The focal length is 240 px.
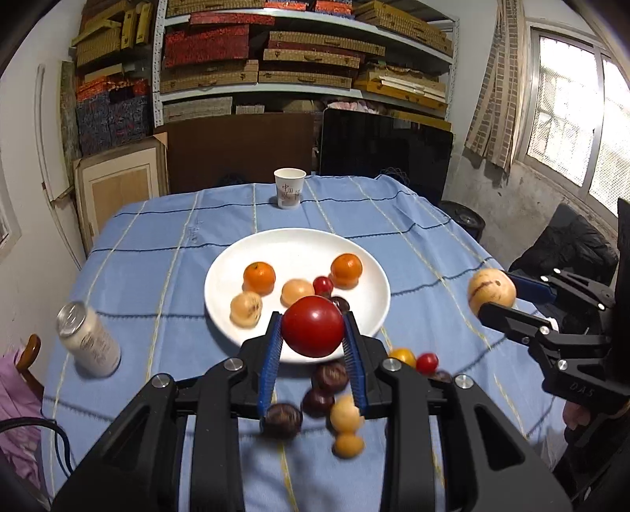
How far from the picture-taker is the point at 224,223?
1.627 feet

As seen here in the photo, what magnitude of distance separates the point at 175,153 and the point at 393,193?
1119 mm

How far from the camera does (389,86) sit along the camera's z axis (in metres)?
1.124

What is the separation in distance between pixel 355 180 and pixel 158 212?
58.8 centimetres

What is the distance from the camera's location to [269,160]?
4.136 ft

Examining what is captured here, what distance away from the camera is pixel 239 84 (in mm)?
991

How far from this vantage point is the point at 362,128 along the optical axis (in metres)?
1.219

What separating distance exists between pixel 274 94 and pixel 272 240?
1176 millimetres

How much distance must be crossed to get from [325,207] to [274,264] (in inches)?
9.93

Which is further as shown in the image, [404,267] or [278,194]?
[278,194]

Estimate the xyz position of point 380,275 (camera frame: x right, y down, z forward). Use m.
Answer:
(0.103, 0.023, 0.352)

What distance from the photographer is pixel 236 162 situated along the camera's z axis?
1209 mm

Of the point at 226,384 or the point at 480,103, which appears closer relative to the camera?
the point at 226,384

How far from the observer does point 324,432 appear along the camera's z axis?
0.671ft

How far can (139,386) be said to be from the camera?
20.8cm

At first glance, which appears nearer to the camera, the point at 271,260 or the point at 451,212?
the point at 271,260

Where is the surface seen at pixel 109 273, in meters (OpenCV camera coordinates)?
(-0.370, 0.026, 0.330)

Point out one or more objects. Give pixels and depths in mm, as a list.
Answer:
- red tomato [313, 331]: 103 mm
- white plate [295, 246]: 424 mm
- blue cloth [158, 275]: 353 mm
